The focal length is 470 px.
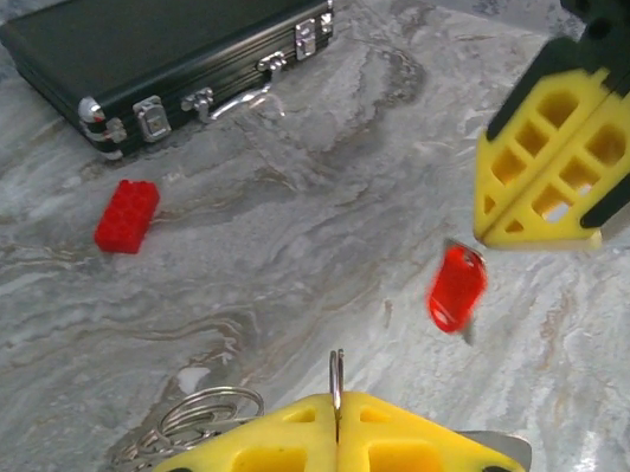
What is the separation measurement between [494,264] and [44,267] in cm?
36.5

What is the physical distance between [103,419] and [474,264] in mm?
261

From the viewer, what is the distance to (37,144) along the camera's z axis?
46.8cm

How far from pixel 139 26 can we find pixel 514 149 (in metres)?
0.443

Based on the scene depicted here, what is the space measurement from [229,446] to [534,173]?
126 mm

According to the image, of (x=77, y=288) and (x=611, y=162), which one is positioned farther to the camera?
(x=77, y=288)

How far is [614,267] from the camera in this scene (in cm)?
37.2

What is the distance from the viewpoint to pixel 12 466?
287 millimetres

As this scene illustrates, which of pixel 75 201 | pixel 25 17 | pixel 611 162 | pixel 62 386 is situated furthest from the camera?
pixel 25 17

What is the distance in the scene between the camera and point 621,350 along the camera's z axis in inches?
12.92

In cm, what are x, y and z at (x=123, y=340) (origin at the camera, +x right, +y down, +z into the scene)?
(-13.9, 7.6, 33.9)

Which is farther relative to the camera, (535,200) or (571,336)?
(571,336)

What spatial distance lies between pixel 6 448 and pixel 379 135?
39.6cm

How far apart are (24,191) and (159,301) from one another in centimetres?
18.6

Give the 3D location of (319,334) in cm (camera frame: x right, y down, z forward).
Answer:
(0.3, 7.2, 34.0)

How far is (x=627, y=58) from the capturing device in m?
0.129

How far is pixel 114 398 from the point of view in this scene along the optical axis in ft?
1.026

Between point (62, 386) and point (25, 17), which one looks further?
point (25, 17)

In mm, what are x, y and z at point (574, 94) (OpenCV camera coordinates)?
(78, -43, 137)

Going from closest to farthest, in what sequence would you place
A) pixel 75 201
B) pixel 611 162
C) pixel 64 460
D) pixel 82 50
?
1. pixel 611 162
2. pixel 64 460
3. pixel 75 201
4. pixel 82 50

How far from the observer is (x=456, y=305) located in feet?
0.605

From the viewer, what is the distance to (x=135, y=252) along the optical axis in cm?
38.4

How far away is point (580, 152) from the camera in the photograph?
0.137m
